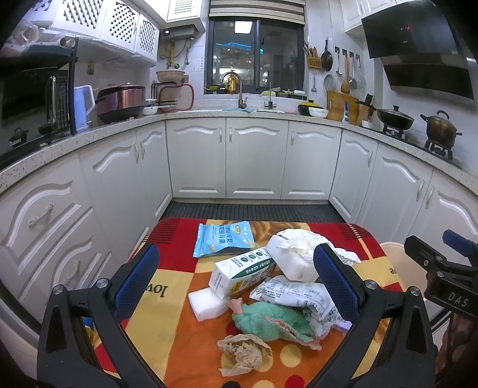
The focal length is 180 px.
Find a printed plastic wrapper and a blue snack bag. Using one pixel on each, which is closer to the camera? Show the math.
Printed plastic wrapper: pixel (299, 294), depth ≈ 20.4 cm
Blue snack bag: pixel (223, 239), depth ≈ 34.2 cm
Depths: 20.4 < 34.2
Answer: printed plastic wrapper
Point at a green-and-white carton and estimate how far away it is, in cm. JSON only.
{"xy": [242, 272], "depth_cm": 23.6}
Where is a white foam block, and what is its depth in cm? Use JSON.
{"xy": [208, 303], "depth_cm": 22.6}
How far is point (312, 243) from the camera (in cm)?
24.4
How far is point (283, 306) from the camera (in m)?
0.21
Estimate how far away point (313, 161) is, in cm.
135.6
